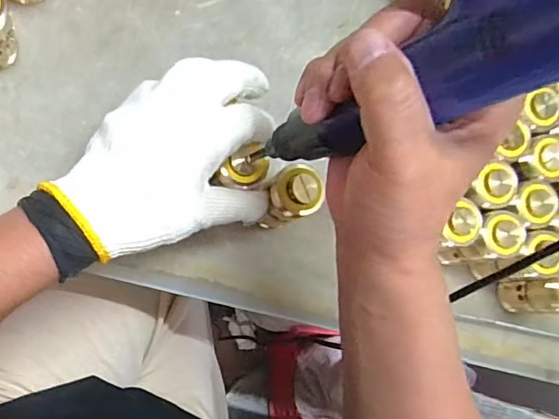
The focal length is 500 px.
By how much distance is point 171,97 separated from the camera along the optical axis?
338 millimetres

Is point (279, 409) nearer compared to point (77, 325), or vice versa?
point (77, 325)

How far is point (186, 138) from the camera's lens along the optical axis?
12.76 inches

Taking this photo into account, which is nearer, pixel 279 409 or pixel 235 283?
pixel 235 283

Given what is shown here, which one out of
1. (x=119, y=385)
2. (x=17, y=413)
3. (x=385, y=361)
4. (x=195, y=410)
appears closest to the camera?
(x=385, y=361)

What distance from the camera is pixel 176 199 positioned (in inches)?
12.46

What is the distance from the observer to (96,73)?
399mm

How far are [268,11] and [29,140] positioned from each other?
9.08 inches

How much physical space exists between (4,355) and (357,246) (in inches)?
13.07

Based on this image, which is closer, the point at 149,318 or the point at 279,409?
the point at 149,318

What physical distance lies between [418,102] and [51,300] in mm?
353

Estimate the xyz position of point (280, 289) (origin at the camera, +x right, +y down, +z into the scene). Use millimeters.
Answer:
(-2, 71, 440)

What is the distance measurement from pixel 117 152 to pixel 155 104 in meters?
0.04

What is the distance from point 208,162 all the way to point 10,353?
267 millimetres

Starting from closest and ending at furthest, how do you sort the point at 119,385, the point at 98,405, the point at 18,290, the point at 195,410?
1. the point at 18,290
2. the point at 98,405
3. the point at 119,385
4. the point at 195,410

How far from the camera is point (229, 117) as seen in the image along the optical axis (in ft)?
1.10

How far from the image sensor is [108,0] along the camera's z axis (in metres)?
0.41

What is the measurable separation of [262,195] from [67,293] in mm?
208

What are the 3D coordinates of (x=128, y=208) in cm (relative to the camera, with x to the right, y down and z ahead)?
(-9.6, -0.1, 30.7)

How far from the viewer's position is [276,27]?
0.46 m

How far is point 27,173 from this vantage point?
36.1 centimetres

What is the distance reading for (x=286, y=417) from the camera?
111.3 centimetres

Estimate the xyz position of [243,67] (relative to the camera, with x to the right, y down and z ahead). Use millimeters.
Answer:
(-29, -96, 365)
